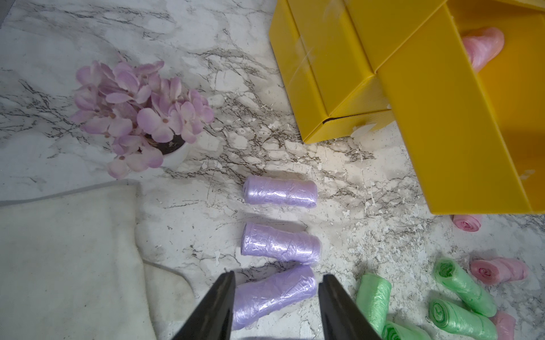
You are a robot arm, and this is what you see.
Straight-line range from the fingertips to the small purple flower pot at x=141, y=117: 5.8 inches.
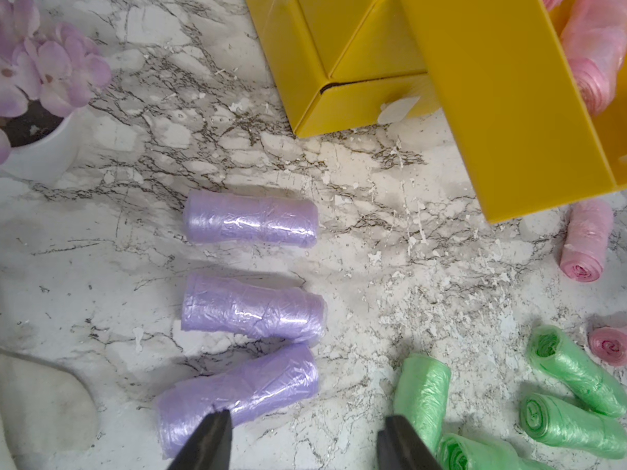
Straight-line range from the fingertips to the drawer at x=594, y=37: 9.8 inches.
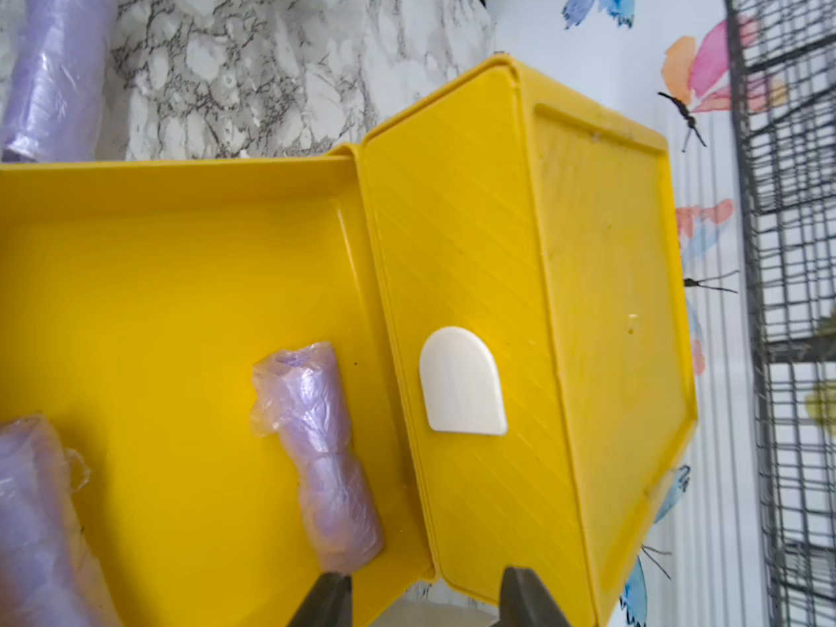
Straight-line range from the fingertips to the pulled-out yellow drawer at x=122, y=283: 6.4 inches.
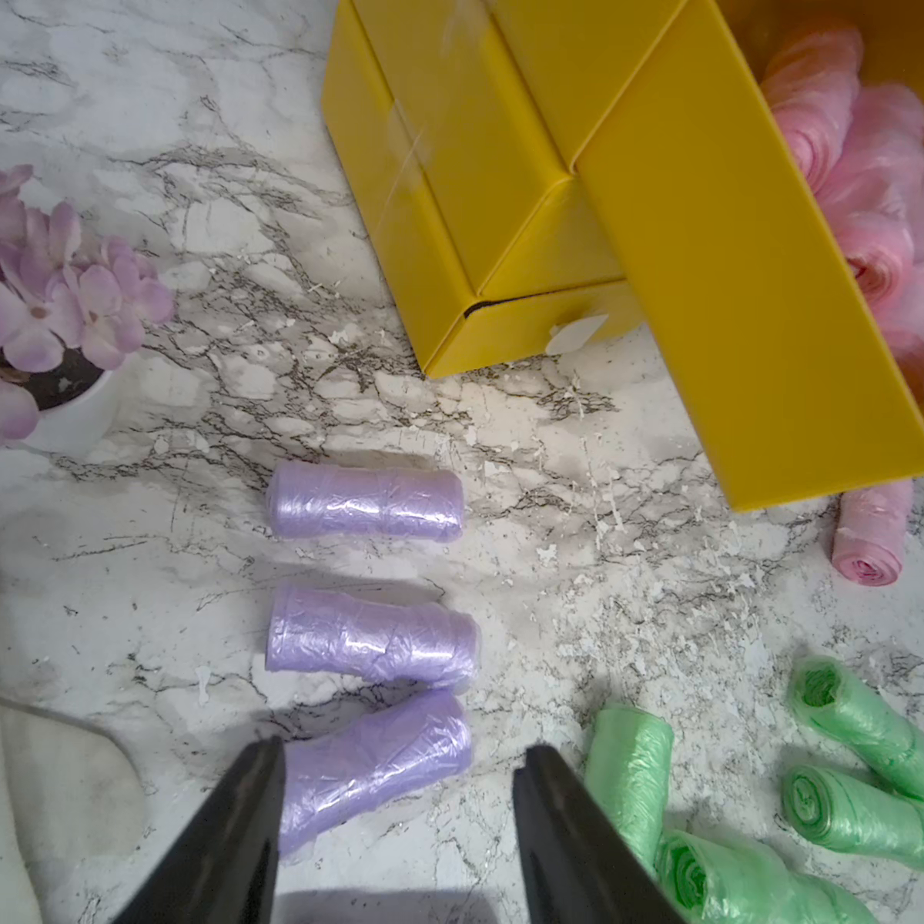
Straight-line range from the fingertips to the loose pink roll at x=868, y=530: 17.3 inches.
